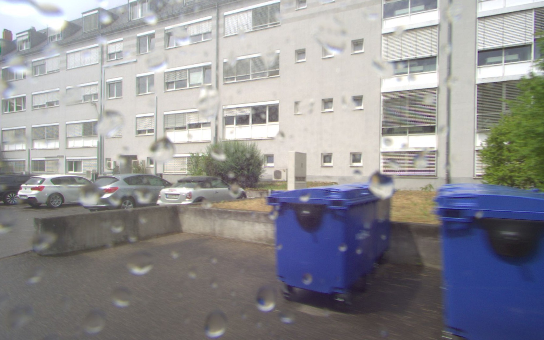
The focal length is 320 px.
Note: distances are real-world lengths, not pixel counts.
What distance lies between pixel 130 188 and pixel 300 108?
11525 millimetres

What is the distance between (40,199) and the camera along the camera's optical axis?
13.5m

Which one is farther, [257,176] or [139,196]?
[257,176]

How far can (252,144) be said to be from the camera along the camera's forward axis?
55.1ft

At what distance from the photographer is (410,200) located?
10714 mm

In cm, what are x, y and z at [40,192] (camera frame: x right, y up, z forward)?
(-992, -93, 1353)

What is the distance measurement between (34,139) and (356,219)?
3686 cm

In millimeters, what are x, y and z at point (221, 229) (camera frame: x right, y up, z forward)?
(-1155, -1308, 7302)

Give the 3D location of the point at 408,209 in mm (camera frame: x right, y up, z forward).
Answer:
(3297, -921, 7752)

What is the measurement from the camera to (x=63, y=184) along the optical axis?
14339mm

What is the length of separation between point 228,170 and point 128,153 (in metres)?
13.8

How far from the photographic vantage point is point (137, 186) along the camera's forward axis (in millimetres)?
11693

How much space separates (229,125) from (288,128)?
4.41m

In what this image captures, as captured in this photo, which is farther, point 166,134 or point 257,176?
point 166,134

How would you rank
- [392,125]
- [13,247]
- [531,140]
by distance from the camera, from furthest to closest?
[392,125]
[531,140]
[13,247]

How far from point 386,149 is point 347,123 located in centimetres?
260

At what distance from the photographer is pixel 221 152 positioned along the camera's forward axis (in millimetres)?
15979

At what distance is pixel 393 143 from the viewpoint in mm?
17350

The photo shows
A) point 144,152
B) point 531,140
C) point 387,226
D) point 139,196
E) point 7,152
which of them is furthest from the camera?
point 7,152

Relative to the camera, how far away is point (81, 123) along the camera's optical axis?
28071 millimetres

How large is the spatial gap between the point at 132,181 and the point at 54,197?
197 inches

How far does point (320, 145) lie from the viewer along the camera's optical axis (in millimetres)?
18928
